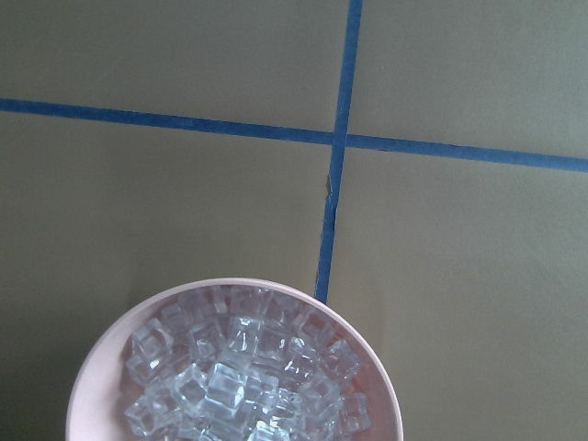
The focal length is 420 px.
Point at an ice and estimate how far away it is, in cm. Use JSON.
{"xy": [354, 418], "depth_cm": 29.8}
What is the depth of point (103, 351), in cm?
26.0
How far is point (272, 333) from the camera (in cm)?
28.8
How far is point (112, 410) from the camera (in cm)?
29.3
